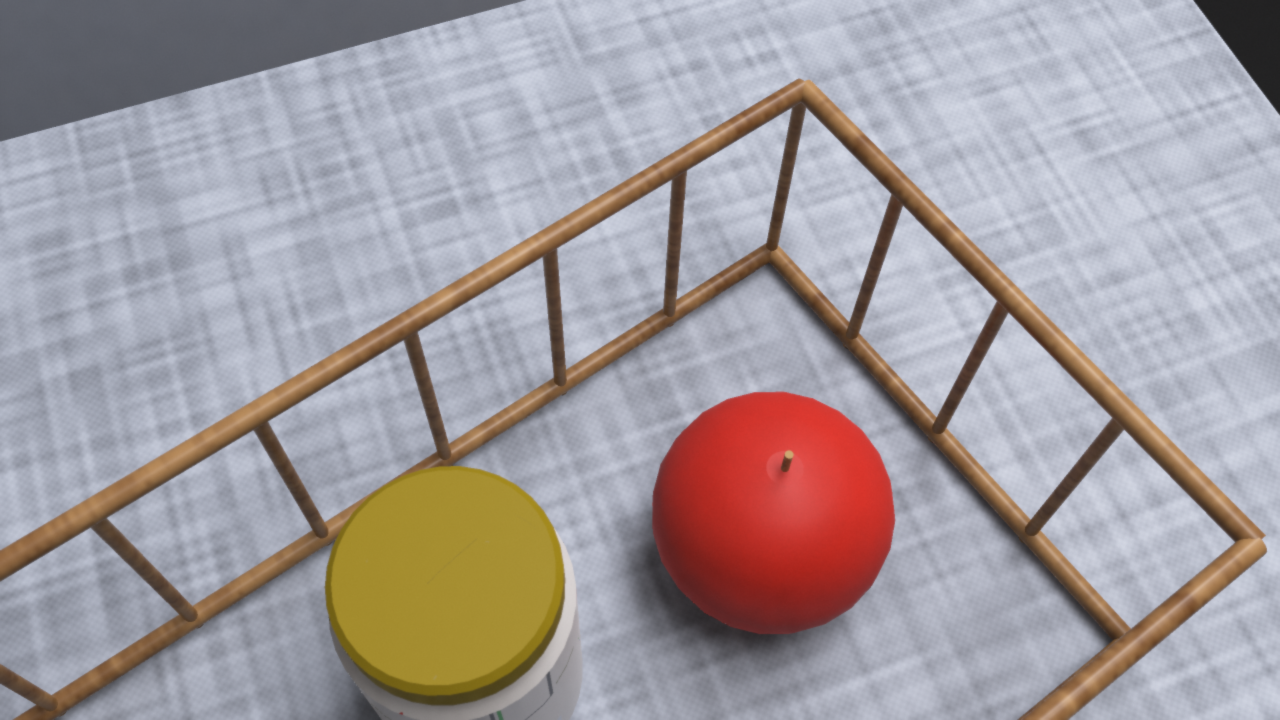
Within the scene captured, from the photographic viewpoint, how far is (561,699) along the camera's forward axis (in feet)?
1.240

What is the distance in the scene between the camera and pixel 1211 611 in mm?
437

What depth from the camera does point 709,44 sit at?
0.548 meters

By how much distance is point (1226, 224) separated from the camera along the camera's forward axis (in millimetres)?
510

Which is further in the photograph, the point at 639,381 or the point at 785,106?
the point at 639,381

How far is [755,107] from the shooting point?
1.322ft

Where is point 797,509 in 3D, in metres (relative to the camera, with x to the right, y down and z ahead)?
(0.046, 0.044, 0.378)

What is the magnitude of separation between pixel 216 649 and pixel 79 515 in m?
0.104

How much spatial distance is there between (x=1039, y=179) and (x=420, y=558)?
0.311 meters

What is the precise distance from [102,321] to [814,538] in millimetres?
279

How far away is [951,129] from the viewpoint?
0.530 m

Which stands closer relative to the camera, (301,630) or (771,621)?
(771,621)

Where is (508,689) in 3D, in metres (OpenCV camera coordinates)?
(-0.034, 0.085, 0.334)

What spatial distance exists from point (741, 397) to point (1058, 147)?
0.206m

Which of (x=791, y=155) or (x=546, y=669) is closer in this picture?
(x=546, y=669)

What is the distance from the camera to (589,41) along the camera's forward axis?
0.548m

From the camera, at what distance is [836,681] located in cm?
42.4
